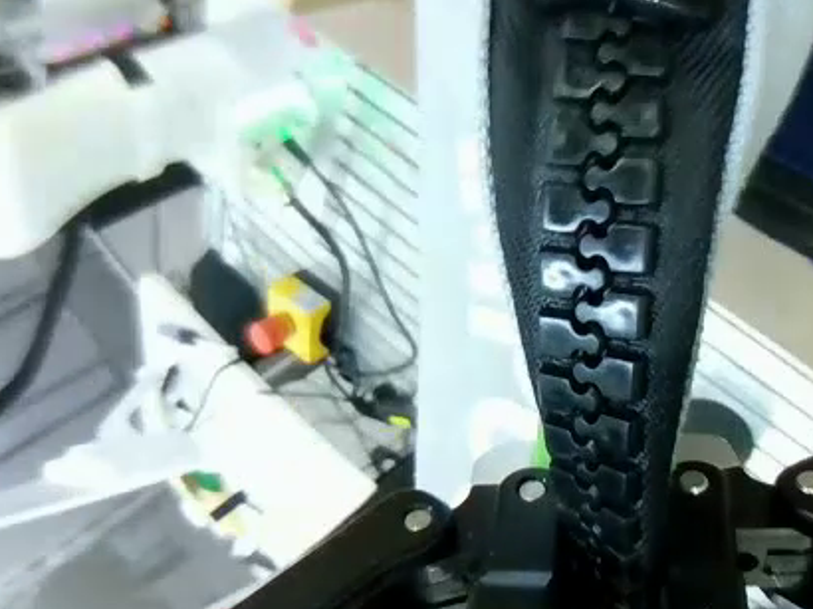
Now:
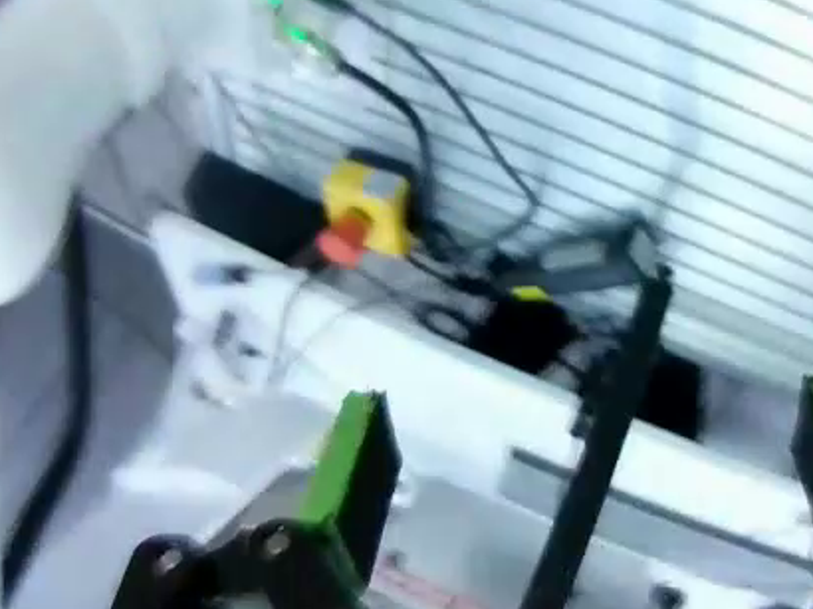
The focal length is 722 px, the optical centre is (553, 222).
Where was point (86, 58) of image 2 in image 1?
[111, 132]
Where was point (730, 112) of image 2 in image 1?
hidden
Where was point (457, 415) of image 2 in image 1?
[324, 510]
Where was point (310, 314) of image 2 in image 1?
[231, 385]
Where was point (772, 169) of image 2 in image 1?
hidden
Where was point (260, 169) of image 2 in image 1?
[236, 264]
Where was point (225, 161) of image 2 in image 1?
[215, 252]
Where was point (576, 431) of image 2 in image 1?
hidden
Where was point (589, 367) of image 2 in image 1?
hidden
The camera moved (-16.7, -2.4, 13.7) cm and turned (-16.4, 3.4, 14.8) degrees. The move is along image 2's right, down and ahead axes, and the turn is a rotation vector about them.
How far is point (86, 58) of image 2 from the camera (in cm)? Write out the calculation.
In image 1: (111, 132)
Lens distortion: too large to triangulate
Depth ≈ 35.0 cm
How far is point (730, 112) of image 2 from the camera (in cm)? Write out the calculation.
In image 1: hidden, so can't triangulate
Depth ≈ 51.0 cm
